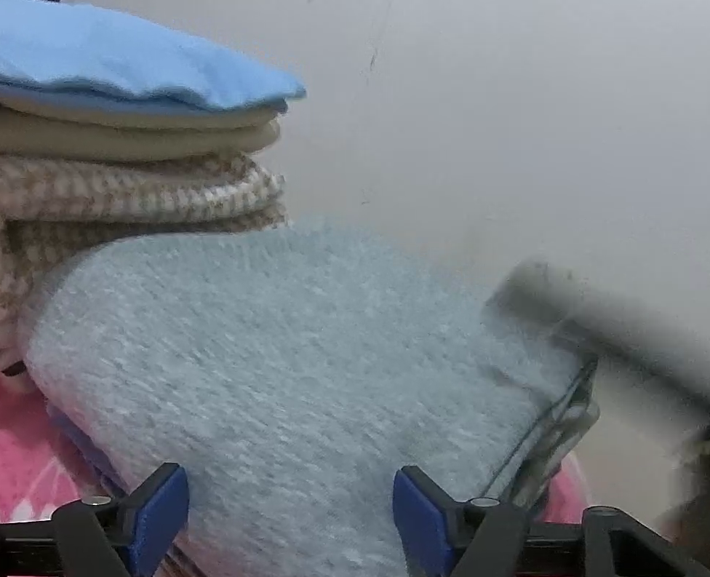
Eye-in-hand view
Prompt: Pixel (252, 367) is how far from the camera?
A. 7.9 in
B. 12.5 in
C. 19.8 in
D. 4.9 in
Response: A

Prompt: Camera distance of pixel (460, 111)?
A. 23.7 in
B. 42.0 in
C. 13.4 in
Response: B

Prompt: Not the pixel distance, the real one: how far is pixel (252, 367) from pixel (244, 120)?
A. 58.1 in
B. 29.2 in
C. 7.3 in
D. 14.6 in
Response: C

Prompt: Let me know the depth of pixel (436, 256).
A. 45.2 in
B. 20.7 in
Response: A

Prompt: Which is nearer in depth, pixel (244, 120) or pixel (228, 267)?
A. pixel (228, 267)
B. pixel (244, 120)
Response: A

Prompt: Between pixel (116, 328) and pixel (432, 225), which is further from where the shot was taken?
A. pixel (432, 225)
B. pixel (116, 328)
Response: A

Prompt: How far are pixel (432, 225) and pixel (436, 256) from each other?
A. 4.4 in
B. 1.5 in
C. 2.5 in
Response: C

